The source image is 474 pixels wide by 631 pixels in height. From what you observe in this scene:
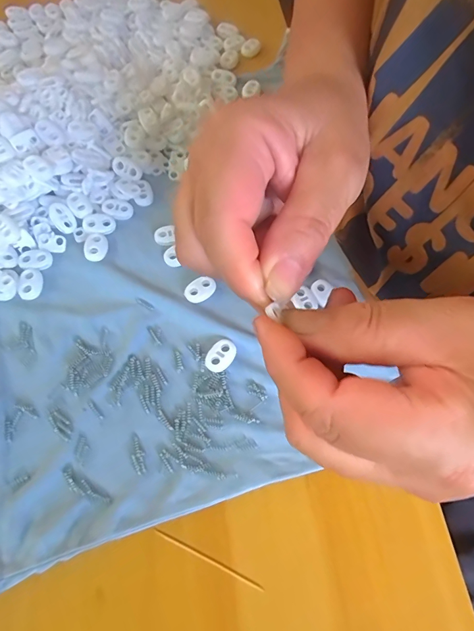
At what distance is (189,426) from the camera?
8.69 inches

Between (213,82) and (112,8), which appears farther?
(112,8)

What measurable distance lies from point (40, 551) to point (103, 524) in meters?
0.033

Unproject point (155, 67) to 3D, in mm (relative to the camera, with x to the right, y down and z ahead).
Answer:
(-71, -218, 331)

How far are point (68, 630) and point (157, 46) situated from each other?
0.430 meters

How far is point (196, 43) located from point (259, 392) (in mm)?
330

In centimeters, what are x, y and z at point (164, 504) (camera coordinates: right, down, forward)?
(-3.9, 10.2, 20.4)

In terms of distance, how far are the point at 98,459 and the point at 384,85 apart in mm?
247

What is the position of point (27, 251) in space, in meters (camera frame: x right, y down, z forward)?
(-0.146, -0.045, 0.262)

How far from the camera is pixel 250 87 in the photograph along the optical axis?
33.4 centimetres

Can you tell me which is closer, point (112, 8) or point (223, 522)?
point (223, 522)

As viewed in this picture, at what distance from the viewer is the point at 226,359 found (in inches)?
9.18

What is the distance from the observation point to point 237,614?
187 millimetres

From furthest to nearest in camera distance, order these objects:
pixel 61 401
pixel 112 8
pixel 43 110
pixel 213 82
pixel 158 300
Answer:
1. pixel 112 8
2. pixel 213 82
3. pixel 43 110
4. pixel 158 300
5. pixel 61 401

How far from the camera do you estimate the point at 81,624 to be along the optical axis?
7.23 inches

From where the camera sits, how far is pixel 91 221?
0.268 meters

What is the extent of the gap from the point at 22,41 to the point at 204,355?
0.352 metres

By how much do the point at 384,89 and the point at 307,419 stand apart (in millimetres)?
166

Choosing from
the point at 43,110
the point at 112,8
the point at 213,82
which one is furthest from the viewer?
the point at 112,8

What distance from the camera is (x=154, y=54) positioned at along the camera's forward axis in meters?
0.340

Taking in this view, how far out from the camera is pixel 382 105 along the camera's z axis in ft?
0.616

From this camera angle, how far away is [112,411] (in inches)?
8.82

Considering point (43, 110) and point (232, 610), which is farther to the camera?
point (43, 110)
